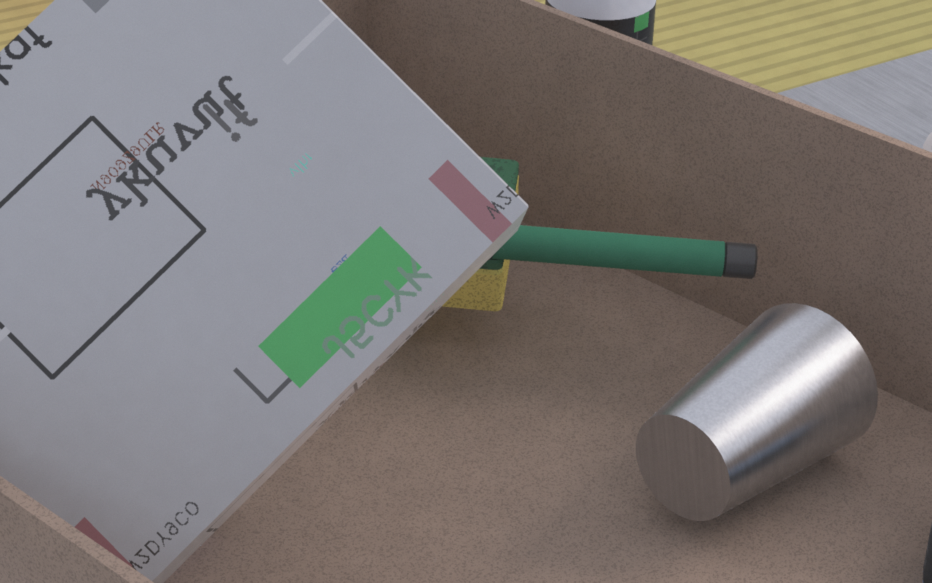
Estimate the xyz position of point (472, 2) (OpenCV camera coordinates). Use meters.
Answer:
(0.003, -0.139, 0.959)

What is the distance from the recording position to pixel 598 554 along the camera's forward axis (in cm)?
77.6

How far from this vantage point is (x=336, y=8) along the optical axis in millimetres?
995

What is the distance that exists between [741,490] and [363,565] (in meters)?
0.148

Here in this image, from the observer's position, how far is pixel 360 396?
0.863m

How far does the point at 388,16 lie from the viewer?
1004mm

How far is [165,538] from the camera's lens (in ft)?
2.248

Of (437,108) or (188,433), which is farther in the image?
(437,108)

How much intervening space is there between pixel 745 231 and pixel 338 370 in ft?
0.884

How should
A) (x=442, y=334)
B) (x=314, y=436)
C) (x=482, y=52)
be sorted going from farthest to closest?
(x=482, y=52), (x=442, y=334), (x=314, y=436)

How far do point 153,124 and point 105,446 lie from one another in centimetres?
11.4

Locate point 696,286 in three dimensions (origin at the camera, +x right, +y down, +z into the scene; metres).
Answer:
(0.108, -0.002, 0.930)

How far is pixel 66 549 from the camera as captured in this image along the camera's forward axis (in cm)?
59.6

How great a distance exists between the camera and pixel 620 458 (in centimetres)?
83.0

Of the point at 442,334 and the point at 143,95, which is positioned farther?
the point at 442,334

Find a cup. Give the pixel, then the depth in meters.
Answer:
(759,413), 0.768 meters

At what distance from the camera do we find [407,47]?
3.290ft

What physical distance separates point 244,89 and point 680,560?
24.9 cm
